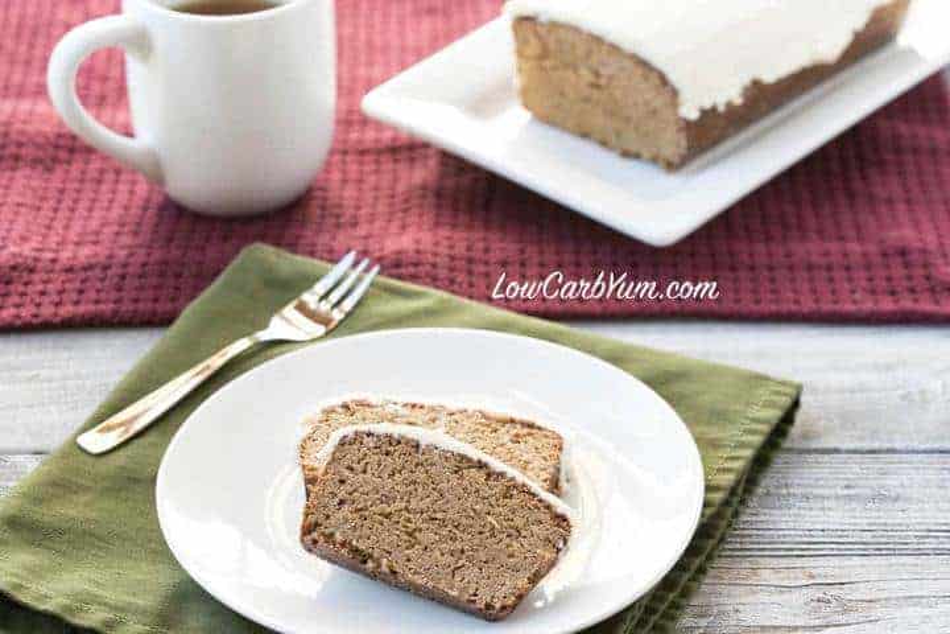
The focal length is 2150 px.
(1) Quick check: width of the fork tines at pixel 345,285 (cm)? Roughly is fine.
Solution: 2 cm
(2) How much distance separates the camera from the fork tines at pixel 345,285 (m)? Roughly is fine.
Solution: 0.94 m
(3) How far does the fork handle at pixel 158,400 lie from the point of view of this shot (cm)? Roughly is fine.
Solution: 87 cm
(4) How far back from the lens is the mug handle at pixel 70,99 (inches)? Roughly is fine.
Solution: 39 in
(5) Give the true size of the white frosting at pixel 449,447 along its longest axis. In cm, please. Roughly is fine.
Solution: 9 cm
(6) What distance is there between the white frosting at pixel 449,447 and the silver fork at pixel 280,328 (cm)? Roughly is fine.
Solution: 16 cm
